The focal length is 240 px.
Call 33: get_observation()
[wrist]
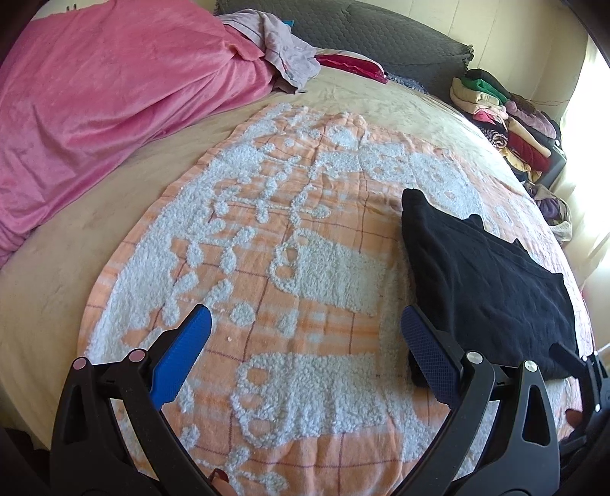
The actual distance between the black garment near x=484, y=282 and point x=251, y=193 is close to 11 in.
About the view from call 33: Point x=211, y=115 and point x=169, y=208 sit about 12 in from each other.
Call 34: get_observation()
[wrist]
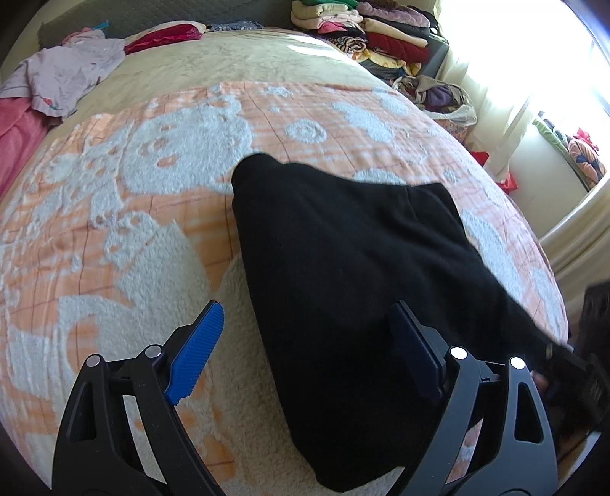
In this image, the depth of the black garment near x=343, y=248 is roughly 6 in.
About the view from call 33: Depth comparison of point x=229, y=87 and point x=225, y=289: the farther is point x=229, y=87.
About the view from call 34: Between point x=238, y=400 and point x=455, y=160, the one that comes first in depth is point x=238, y=400.
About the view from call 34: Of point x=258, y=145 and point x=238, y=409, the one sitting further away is point x=258, y=145.
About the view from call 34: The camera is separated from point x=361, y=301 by 5 in.
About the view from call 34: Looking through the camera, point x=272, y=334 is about 5 in away.
